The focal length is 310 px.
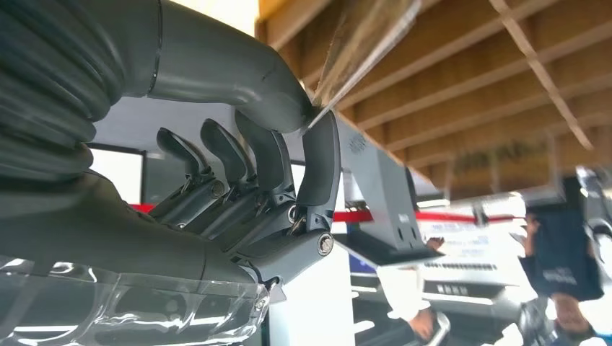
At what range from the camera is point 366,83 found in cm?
16.3

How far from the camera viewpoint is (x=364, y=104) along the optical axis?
0.620 feet

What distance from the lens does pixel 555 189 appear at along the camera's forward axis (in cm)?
14.2

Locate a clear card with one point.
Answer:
(361,43)
